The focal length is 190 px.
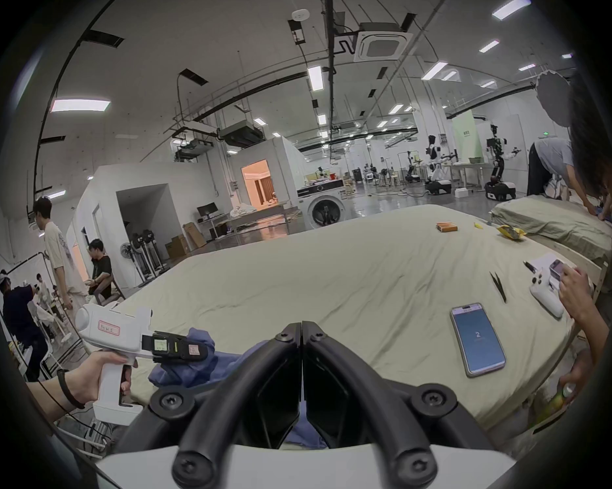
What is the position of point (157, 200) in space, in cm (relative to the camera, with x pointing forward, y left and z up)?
(474.4, 491.2, 144.3)

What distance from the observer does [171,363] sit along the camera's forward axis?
0.22m

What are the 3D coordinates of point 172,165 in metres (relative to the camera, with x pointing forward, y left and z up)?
(4.713, 4.385, 2.573)

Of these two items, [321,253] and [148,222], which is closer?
[321,253]

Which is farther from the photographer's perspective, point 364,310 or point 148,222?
point 148,222

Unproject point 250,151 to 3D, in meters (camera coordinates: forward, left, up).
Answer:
(6.635, 2.233, 3.716)

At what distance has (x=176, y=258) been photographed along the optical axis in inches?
193.78

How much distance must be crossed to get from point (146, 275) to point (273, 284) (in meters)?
5.30

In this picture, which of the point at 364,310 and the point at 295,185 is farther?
the point at 295,185

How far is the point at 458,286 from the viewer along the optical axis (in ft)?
1.08

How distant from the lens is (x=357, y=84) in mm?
6281

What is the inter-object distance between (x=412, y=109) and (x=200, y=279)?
26.996 feet

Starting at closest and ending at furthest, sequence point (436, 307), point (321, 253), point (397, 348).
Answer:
point (397, 348), point (436, 307), point (321, 253)

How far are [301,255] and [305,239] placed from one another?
0.822ft

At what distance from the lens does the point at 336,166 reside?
7816mm

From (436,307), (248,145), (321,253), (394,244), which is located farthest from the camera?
(248,145)

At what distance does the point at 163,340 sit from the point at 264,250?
2.742 feet

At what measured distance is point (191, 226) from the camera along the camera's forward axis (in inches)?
206.40

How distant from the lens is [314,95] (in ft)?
22.20

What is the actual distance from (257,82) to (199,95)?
2.13 m

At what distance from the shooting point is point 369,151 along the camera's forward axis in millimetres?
7407

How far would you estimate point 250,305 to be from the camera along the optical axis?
1.714 feet

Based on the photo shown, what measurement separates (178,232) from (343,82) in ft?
29.23
